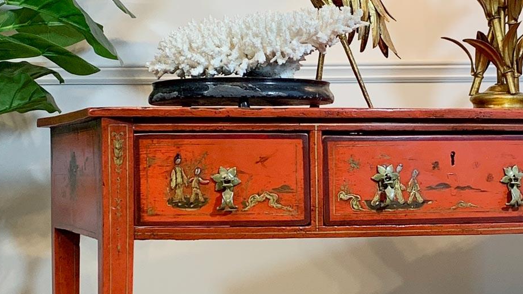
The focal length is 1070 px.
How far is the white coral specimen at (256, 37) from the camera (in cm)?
156.0
